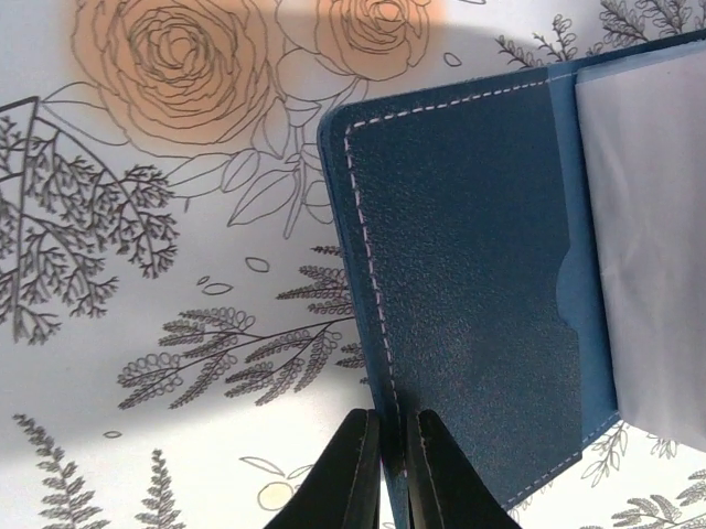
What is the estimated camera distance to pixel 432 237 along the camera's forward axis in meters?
0.100

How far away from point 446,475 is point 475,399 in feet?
0.163

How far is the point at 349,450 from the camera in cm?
7.5

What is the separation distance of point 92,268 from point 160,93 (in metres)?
0.038

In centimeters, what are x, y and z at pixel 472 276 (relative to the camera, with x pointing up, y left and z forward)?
(-0.3, -2.7, 10.5)

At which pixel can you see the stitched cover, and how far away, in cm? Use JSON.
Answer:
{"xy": [457, 254], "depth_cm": 10.3}

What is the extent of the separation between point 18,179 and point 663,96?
0.431 feet

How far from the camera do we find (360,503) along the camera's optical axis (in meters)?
0.071

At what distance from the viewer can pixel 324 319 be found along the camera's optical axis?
11.4 cm

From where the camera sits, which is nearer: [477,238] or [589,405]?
[477,238]

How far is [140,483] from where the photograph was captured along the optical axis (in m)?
0.111

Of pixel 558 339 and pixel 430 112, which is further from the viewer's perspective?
pixel 558 339

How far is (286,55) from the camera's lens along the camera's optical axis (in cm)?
10.3

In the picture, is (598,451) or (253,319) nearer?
(253,319)

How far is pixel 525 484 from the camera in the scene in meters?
0.125

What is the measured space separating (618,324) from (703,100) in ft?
0.190

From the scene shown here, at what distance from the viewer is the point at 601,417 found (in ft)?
0.435

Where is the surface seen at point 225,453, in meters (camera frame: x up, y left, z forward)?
(-0.045, 0.030, 0.115)
